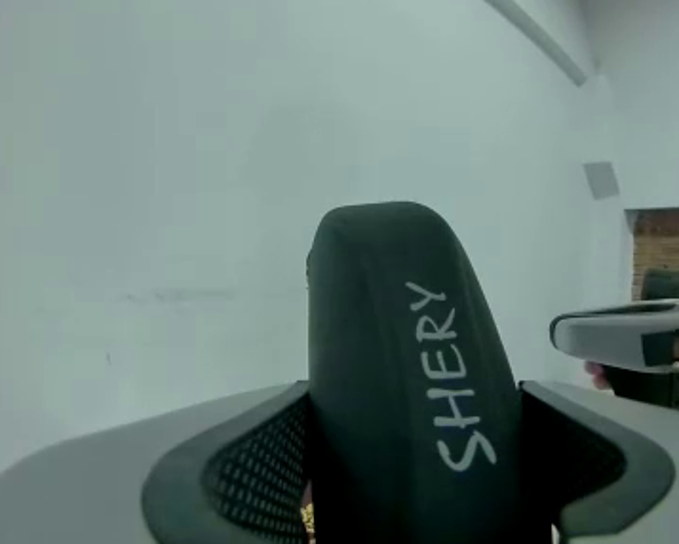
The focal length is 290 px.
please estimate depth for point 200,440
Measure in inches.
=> 3.0
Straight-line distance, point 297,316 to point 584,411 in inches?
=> 20.4
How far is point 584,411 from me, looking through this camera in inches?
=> 2.7
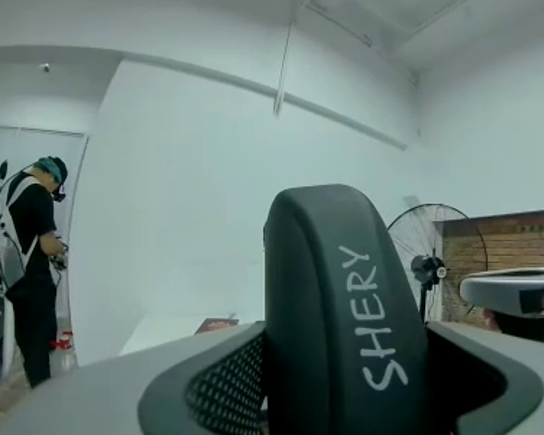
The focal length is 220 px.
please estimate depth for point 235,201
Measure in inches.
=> 47.8
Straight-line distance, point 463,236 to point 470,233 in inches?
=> 2.6
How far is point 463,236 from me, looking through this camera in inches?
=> 49.9
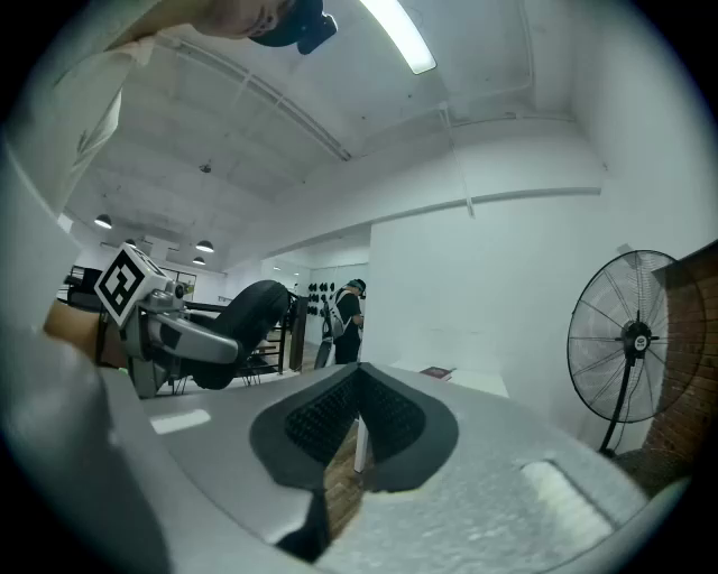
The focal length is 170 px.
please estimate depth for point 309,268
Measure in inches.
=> 192.1
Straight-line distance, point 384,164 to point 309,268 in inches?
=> 146.8
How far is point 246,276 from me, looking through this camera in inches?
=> 185.3
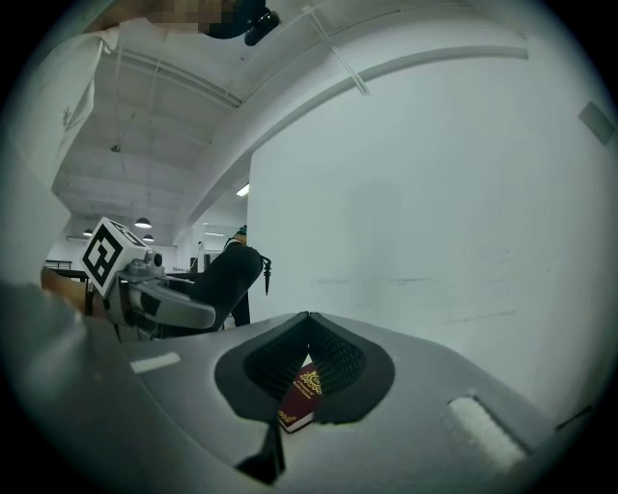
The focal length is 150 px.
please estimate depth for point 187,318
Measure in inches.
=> 4.3
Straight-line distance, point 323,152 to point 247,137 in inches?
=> 36.7
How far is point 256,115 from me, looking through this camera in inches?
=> 42.4
